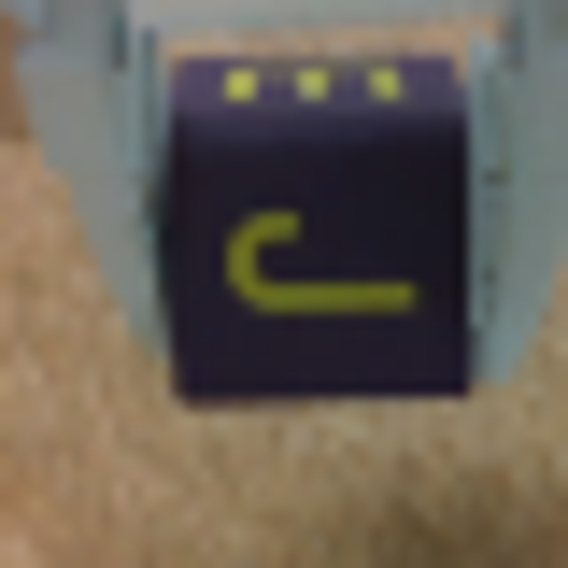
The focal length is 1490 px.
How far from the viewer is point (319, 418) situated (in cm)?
28.2

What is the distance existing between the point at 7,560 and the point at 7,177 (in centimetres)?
11.0

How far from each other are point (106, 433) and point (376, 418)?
0.050 metres

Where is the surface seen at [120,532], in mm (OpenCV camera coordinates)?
(-28, 44, 263)

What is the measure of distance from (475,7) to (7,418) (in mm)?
177

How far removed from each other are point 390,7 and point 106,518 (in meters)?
0.178

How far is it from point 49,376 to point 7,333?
0.016 m

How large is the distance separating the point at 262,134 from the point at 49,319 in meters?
0.149

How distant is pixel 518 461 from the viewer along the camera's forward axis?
0.272 meters

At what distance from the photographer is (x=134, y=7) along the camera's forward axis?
0.381 meters

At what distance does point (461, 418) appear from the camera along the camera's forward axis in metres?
0.280

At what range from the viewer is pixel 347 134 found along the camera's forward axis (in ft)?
0.538

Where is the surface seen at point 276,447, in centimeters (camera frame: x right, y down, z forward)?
(-0.1, 3.0, 27.7)

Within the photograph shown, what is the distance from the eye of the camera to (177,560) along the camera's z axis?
258 mm

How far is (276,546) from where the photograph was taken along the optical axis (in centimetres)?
25.9

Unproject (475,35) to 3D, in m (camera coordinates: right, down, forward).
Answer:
(0.050, -0.065, 0.388)

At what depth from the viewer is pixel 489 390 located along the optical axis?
0.286 m

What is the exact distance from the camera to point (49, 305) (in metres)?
0.308
